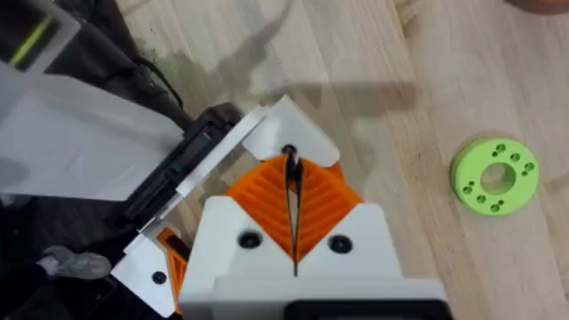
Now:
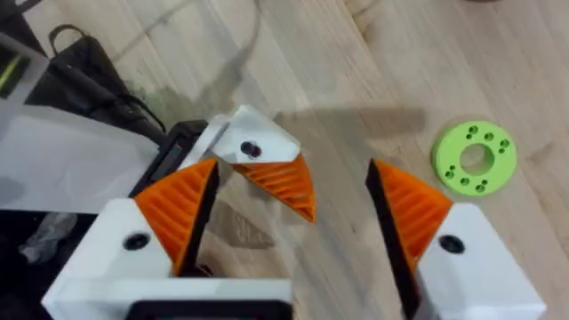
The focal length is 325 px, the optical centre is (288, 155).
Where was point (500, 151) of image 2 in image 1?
[523, 174]
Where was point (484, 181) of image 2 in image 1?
[501, 201]
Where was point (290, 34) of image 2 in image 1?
[325, 14]
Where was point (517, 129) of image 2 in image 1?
[544, 152]
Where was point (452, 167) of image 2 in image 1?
[471, 183]
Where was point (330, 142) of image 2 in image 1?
[348, 138]
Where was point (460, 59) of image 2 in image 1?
[501, 71]
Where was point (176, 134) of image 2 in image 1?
[206, 121]
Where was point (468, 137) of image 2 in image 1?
[493, 154]
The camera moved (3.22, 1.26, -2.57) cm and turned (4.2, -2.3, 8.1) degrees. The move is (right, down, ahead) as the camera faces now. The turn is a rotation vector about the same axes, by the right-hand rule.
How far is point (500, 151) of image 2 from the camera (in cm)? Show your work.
Match in image 1: (523, 174)
Lens distortion: small
Without the rotation = (523, 174) rotated by (-4.2, 2.3, -8.1) degrees = (546, 163)
Parallax in x = 546 - 500 = 46 px
Pixels from centre = 546 - 288 = 258 px
Depth = (focal length * move right - pixels from centre * move ahead) / parallax = (325 * 3.22 - 258 * (-2.57)) / 46 = (1046.5 - (-663.06)) / 46 = 1709.56 / 46 = 37.2 cm
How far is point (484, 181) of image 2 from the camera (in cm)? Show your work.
Match in image 1: (501, 201)
Lens distortion: small
Without the rotation = (501, 201) rotated by (-4.2, 2.3, -8.1) degrees = (529, 194)
Parallax in x = 529 - 484 = 45 px
Pixels from centre = 529 - 288 = 241 px
Depth = (focal length * move right - pixels from centre * move ahead) / parallax = (325 * 3.22 - 241 * (-2.57)) / 45 = (1046.5 - (-619.37)) / 45 = 1665.87 / 45 = 37.0 cm
